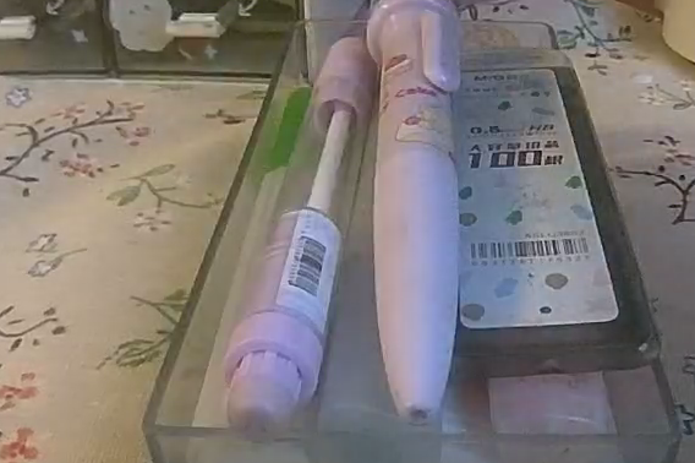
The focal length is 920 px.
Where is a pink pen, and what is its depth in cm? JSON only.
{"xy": [416, 17], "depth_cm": 17.2}
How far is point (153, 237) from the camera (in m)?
0.228
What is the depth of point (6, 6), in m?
0.304
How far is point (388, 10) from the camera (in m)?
0.177
